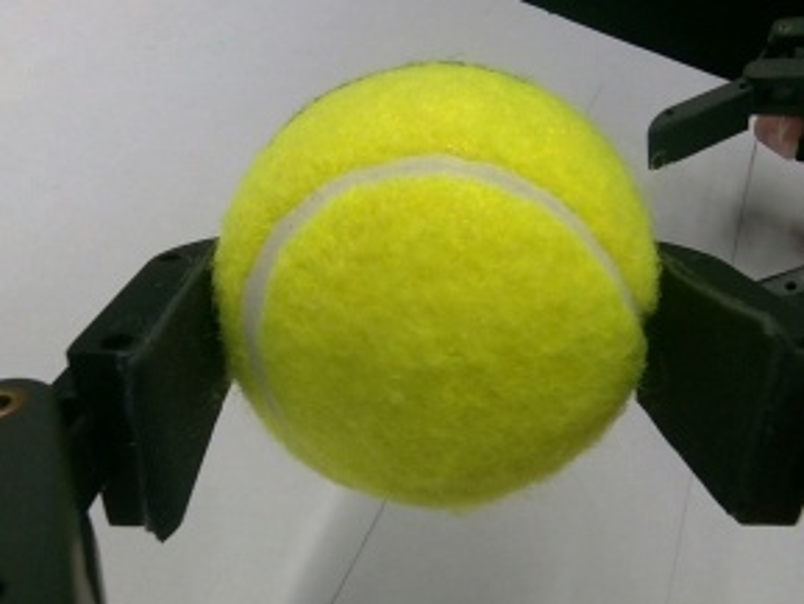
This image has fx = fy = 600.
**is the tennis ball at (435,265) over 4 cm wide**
Yep

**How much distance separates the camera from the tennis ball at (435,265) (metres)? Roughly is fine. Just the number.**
0.07

